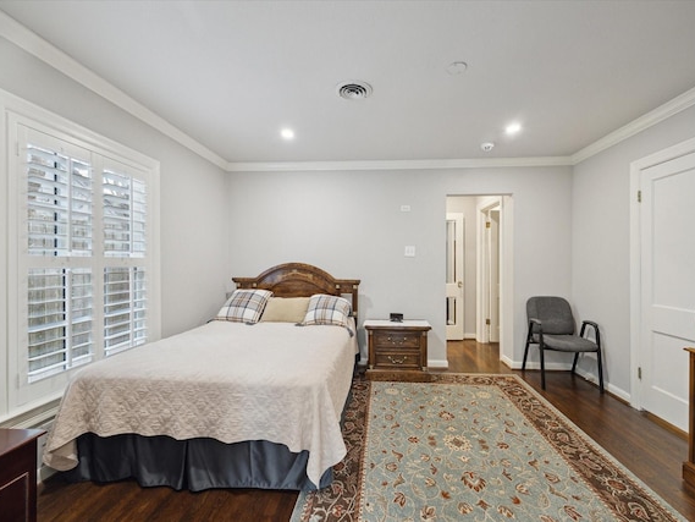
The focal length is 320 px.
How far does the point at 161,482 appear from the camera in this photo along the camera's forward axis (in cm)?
189

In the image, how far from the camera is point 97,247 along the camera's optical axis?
225 cm

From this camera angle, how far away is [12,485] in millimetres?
1070

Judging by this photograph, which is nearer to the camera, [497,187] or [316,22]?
[316,22]

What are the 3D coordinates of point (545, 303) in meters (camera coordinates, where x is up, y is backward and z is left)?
(-0.51, -3.71, -2.37)

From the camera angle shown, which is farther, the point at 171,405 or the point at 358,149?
the point at 358,149

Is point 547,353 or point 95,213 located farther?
point 547,353

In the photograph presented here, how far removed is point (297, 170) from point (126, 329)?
254 centimetres

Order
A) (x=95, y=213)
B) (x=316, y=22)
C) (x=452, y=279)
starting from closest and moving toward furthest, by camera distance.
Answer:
(x=316, y=22), (x=95, y=213), (x=452, y=279)

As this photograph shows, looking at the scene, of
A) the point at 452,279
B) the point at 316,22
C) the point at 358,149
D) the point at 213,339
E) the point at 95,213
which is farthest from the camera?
the point at 452,279

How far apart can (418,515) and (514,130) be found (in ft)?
10.4

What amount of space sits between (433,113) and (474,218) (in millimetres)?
3263

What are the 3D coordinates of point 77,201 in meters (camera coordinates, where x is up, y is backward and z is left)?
(0.39, -2.10, 1.75)

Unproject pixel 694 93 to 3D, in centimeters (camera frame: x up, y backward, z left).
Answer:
(123, -224, -254)

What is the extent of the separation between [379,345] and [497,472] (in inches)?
68.1

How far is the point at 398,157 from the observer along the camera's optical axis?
150 inches

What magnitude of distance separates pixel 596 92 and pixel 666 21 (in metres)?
0.72

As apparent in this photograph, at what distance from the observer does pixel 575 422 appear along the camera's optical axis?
8.32ft

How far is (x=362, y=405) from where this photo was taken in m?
2.87

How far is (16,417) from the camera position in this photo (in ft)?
5.83

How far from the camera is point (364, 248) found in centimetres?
401

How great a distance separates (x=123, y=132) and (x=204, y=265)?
1539mm

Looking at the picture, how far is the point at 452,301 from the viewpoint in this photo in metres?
5.49
